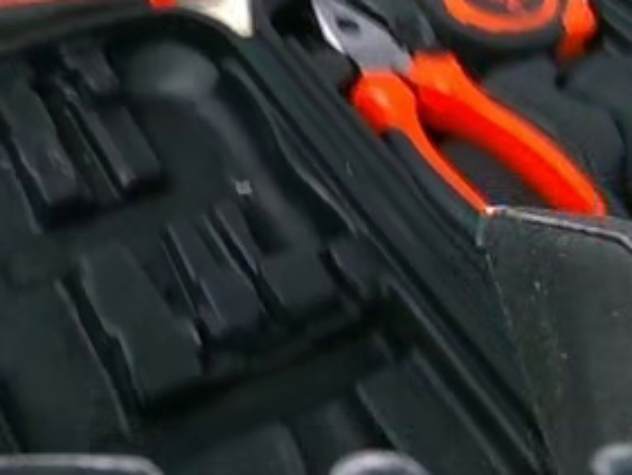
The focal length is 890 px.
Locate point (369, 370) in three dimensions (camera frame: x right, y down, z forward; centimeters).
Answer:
(1.4, 3.5, 24.6)

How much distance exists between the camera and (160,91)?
30.2cm

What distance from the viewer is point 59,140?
28.5 centimetres

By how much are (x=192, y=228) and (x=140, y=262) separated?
0.061 feet

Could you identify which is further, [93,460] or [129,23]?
[129,23]

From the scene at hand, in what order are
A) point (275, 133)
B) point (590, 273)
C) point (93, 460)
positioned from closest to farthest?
1. point (93, 460)
2. point (590, 273)
3. point (275, 133)

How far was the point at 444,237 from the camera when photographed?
26.5 cm

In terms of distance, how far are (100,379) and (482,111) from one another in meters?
0.149

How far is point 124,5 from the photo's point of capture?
332 mm

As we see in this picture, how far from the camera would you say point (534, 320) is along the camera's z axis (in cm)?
9.5

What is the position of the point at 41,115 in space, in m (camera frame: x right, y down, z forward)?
(-0.089, -0.040, 0.283)

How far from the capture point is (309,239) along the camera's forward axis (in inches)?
10.54

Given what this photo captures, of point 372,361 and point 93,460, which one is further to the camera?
point 372,361

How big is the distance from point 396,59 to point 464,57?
2.8 centimetres

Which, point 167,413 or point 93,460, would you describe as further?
point 167,413

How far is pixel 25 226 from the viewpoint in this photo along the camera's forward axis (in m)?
0.270

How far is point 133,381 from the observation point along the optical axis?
9.09 inches

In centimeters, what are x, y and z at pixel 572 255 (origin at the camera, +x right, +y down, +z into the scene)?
(2.3, 0.1, 8.7)

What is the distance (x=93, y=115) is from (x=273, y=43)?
0.067 meters

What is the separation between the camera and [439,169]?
0.925 ft

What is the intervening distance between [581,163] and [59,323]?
0.545 feet

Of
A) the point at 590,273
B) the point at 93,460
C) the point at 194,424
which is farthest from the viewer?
the point at 194,424

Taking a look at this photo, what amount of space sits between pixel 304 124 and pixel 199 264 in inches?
2.46
